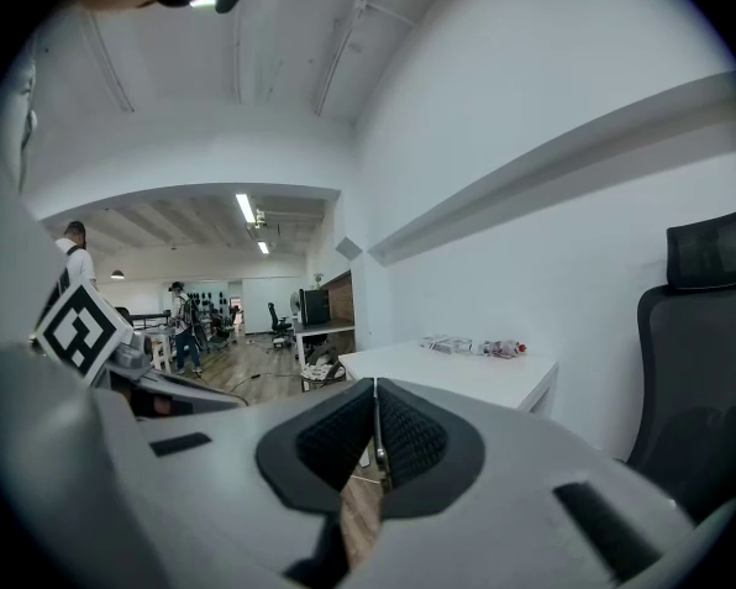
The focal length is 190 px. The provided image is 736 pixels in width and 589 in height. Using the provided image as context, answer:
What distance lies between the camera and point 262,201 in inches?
128.23

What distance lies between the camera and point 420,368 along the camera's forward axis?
70.1 centimetres

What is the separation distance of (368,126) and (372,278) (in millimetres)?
1500

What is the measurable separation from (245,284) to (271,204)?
292.2 cm

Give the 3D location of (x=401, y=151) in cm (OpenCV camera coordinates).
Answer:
(21.8, -94.2, 101.8)

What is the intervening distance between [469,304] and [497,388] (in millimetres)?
512

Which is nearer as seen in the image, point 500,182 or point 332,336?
point 500,182

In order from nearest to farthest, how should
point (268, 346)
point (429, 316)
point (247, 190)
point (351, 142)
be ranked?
point (429, 316) < point (247, 190) < point (351, 142) < point (268, 346)

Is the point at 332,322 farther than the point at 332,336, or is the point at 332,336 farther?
the point at 332,336

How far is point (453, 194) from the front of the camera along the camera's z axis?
71.9 centimetres

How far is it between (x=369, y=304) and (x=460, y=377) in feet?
3.69

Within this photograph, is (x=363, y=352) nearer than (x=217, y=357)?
Yes

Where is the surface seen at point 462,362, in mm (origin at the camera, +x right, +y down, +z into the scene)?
(387, 283, 691)

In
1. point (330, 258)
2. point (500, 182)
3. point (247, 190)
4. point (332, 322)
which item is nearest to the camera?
point (500, 182)

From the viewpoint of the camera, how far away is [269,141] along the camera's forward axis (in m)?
1.41

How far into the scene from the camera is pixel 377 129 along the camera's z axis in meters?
1.28

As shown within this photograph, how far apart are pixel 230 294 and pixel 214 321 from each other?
98.3cm

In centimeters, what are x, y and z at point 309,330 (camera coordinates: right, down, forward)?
(-71.1, 43.6, 218.4)

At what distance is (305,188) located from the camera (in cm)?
159.5

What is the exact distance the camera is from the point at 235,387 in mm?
2115

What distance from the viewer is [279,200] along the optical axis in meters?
3.36

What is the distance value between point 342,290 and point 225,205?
367.7 centimetres

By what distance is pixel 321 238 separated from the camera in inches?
149.34
